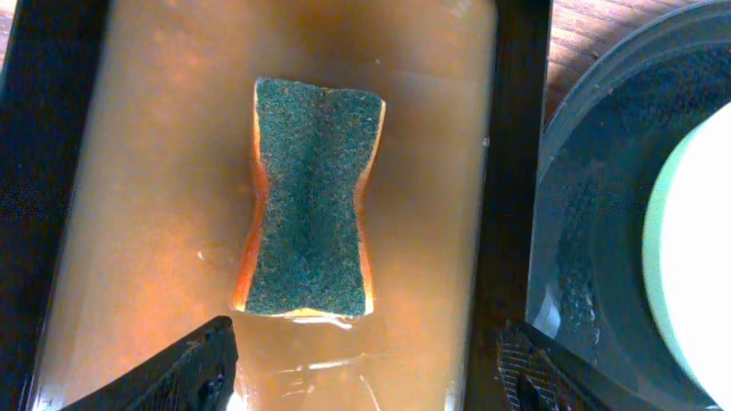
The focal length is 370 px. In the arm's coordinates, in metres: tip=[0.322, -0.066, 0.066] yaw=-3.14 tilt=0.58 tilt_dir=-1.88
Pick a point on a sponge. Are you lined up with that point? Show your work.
Sponge: at (305, 266)
Where the gripper would land: (342, 308)
Offset right in the picture ≈ -0.014 m
Offset up in the picture ≈ 0.015 m
Picture right, in the arm's axes = (cos(yaw), sin(yaw)) = (cos(-3.14), sin(-3.14)) = (-1.000, -0.002)
Picture up, in the arm's axes = (-sin(yaw), cos(yaw)) = (0.002, -1.000)
Move = offset right * picture right + offset up * picture up = -0.014 * (-1.000, -0.002) + 0.015 * (0.002, -1.000) = (0.014, -0.015) m
Goal = tip + move = (0.322, -0.066) + (0.014, -0.015) = (0.336, -0.081) m
Length of the move = sqrt(0.014^2 + (-0.015)^2) = 0.021 m
Lined up (within 0.02 m)? 0.021 >= 0.02, so no
